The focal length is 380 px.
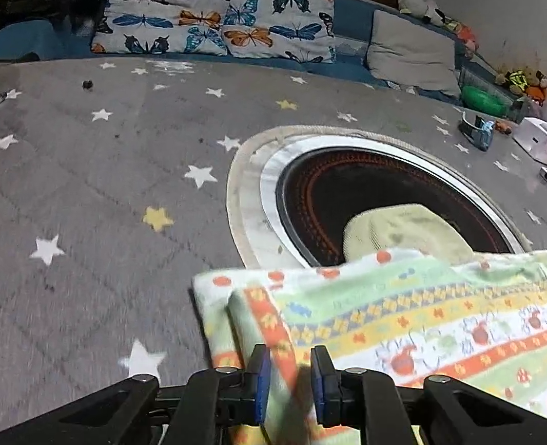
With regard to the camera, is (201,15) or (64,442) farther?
(201,15)

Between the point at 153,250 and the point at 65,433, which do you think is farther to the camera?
the point at 153,250

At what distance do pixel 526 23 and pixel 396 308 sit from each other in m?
2.561

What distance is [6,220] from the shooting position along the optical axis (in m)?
0.211

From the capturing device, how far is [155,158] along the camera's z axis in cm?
29.5

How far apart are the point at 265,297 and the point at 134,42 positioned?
1.556m

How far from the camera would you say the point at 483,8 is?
6.832 ft

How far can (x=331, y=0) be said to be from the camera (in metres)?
1.708

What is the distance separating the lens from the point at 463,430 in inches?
2.42

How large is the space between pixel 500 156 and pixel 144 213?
1.706ft

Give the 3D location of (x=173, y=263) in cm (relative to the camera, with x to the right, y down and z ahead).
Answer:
(-5.9, 2.3, 21.8)

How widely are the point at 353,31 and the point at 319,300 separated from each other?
2.070 m

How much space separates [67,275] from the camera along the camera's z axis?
0.193 m

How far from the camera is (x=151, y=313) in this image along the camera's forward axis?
7.41 inches

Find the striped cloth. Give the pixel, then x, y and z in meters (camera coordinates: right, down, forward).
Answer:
(415, 331), at (0.075, 0.056, 0.185)

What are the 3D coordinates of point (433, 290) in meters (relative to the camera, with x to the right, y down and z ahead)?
(0.094, 0.039, 0.209)

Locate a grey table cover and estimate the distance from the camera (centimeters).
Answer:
(31,208), 22.4 centimeters

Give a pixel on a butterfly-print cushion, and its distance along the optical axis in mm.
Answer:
(217, 16), 1577 mm

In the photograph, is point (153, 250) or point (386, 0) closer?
point (153, 250)

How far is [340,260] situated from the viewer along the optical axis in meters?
0.256
